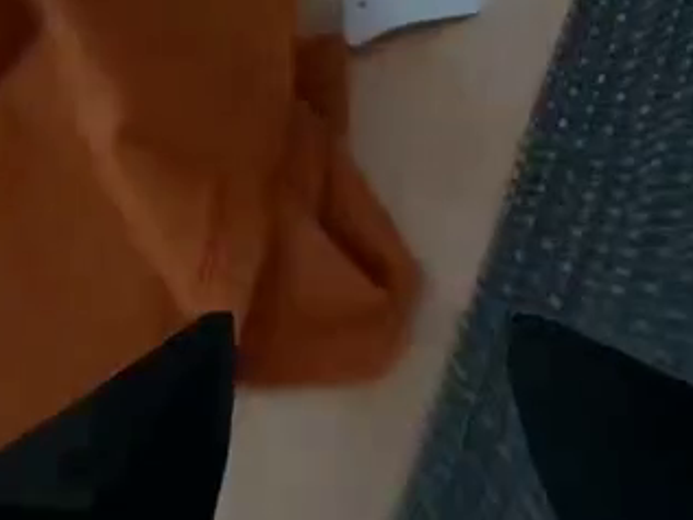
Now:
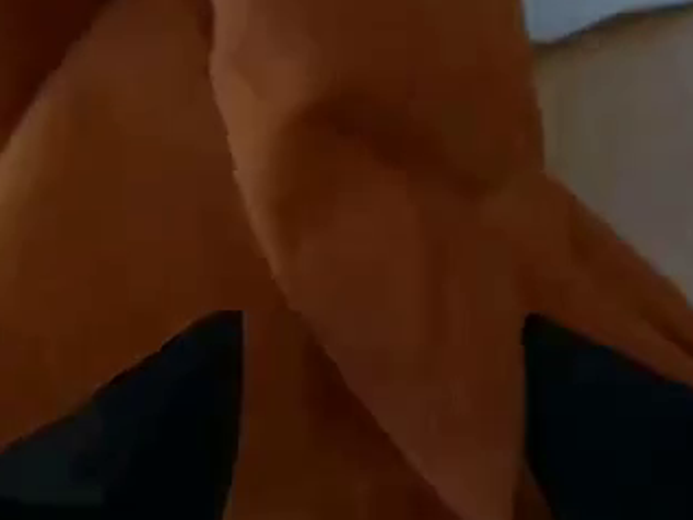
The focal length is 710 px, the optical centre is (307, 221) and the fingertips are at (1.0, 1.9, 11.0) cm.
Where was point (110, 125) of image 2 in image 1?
[18, 129]
